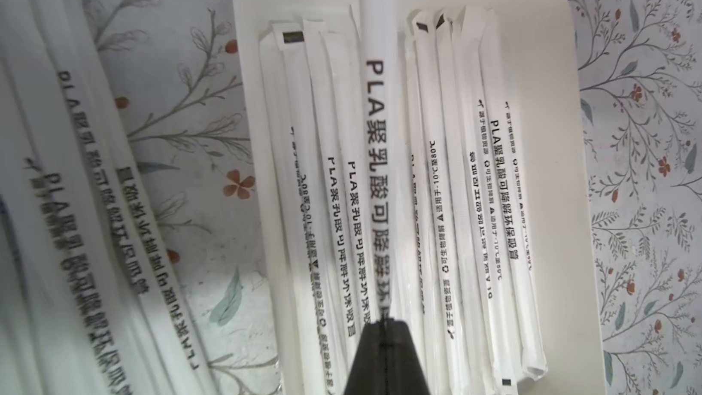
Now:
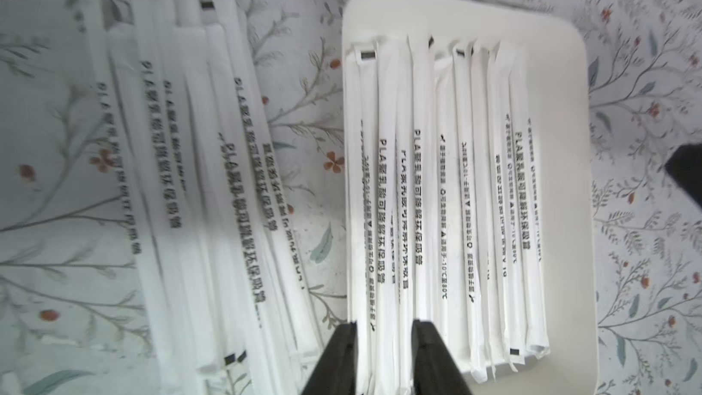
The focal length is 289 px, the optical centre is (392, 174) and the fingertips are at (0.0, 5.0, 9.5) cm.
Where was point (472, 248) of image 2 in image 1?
[449, 272]
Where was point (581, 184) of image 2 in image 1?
[575, 177]
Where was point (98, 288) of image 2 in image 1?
out of view
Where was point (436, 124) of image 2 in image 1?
[395, 123]
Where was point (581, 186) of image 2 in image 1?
[575, 179]
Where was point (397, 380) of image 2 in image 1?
out of view
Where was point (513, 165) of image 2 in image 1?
[491, 161]
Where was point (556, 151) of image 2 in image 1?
[542, 138]
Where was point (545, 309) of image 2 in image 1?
[539, 324]
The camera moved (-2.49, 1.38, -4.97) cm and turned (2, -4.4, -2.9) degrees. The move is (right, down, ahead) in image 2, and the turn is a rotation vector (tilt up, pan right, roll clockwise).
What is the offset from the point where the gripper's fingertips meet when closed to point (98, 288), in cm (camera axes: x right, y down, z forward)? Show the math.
Same point in image 1: out of view, so can't triangulate
Depth ≈ 15.2 cm
Right of the camera ≈ -15.5 cm
Down from the camera ≈ 5.7 cm
From the fingertips = (right, down, depth) - fingertips = (-15.5, 5.7, 15.2) - (0.0, 5.0, 9.5) = (-15.5, 0.7, 5.7) cm
If I closed now, would that point be between the fingertips? no
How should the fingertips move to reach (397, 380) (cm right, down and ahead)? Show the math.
Same point in image 1: out of view, so can't triangulate
Depth ≈ 18.5 cm
Right of the camera ≈ 0.4 cm
Down from the camera ≈ 12.4 cm
From the fingertips = (right, down, depth) - fingertips = (0.4, 12.4, 18.5) - (0.0, 5.0, 9.5) = (0.4, 7.4, 9.0) cm
If I closed now, would that point be between the fingertips? no
